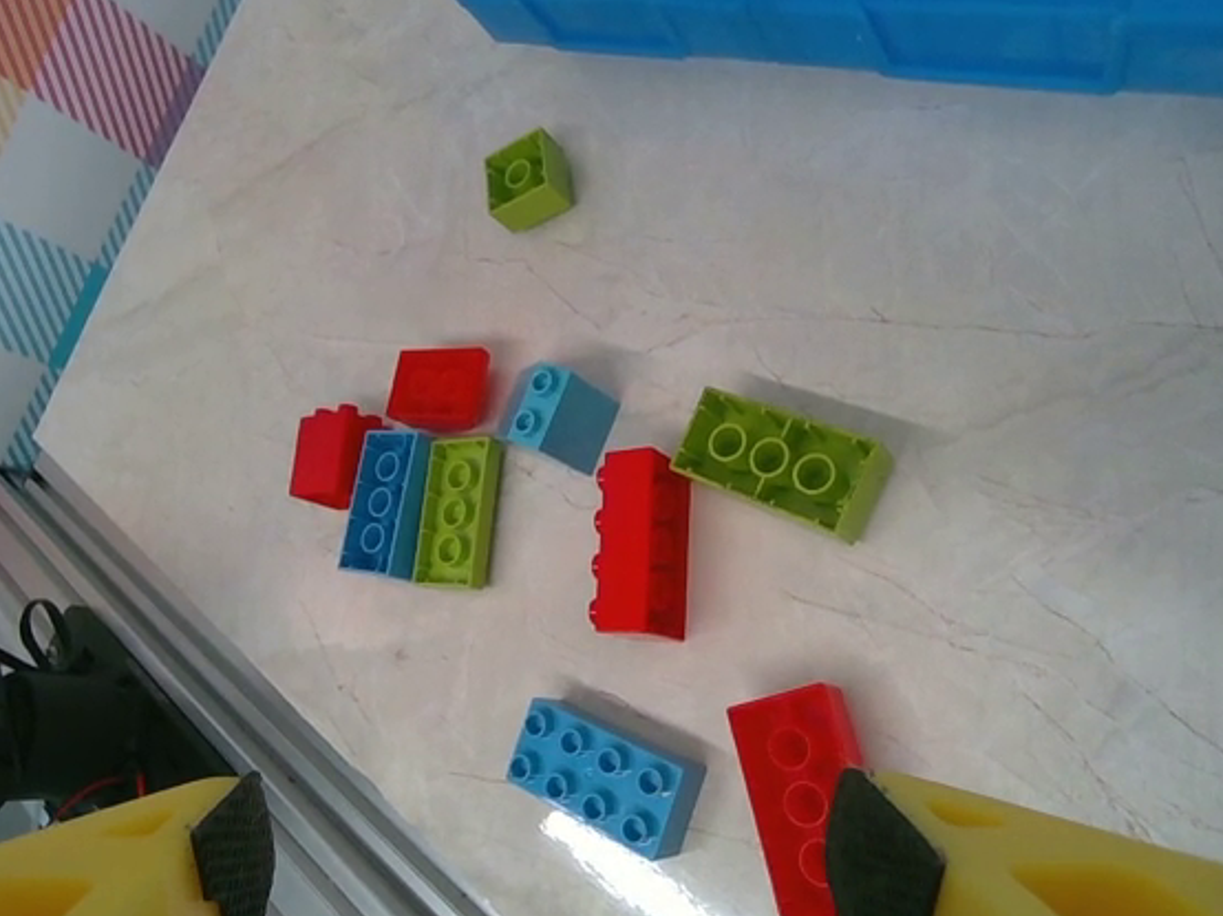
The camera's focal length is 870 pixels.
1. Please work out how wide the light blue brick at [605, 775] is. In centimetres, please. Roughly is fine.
3 cm
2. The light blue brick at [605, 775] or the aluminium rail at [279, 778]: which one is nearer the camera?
the light blue brick
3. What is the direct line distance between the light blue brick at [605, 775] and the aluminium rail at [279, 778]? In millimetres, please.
189 mm
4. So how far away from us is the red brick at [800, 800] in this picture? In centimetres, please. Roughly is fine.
25 cm
